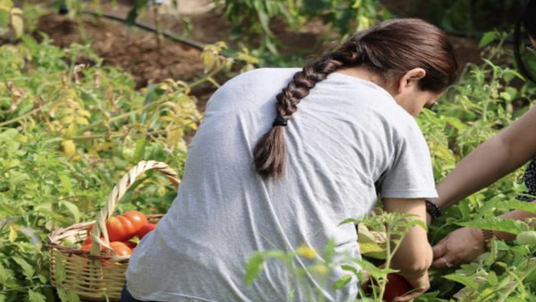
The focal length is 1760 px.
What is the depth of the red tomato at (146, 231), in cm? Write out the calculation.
Edge pixels: (137, 237), (154, 223)
Physical size ≈ 6.5 cm
Size in pixels = √((154 - 137)² + (237 - 223)²) = 22 px
Depth = focal length · physical size / size in pixels = 1760 · 6.5 / 22 = 520.0 cm
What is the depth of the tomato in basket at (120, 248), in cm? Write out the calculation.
Edge pixels: (111, 248), (131, 248)
Physical size ≈ 5.9 cm
Size in pixels = 131 - 111 = 20 px
Depth = focal length · physical size / size in pixels = 1760 · 5.9 / 20 = 519.2 cm
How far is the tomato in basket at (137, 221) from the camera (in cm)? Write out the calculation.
Edge pixels: (124, 212), (139, 230)
Physical size ≈ 6.9 cm
Size in pixels = √((139 - 124)² + (230 - 212)²) = 23 px
Depth = focal length · physical size / size in pixels = 1760 · 6.9 / 23 = 528.0 cm
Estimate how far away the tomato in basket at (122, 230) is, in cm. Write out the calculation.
Edge pixels: (107, 229), (135, 229)
Physical size ≈ 8.3 cm
Size in pixels = 135 - 107 = 28 px
Depth = focal length · physical size / size in pixels = 1760 · 8.3 / 28 = 521.7 cm
